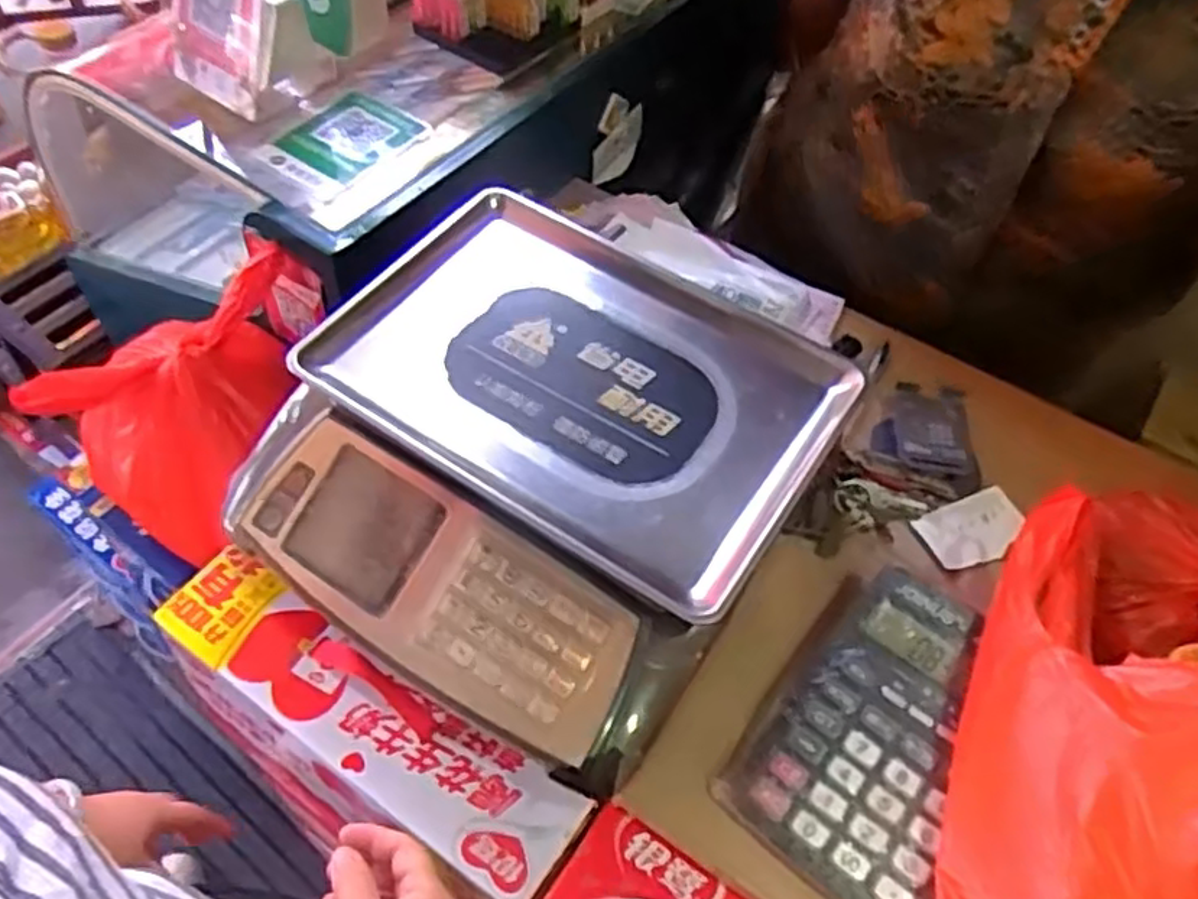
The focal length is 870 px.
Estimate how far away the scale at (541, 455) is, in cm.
61.5
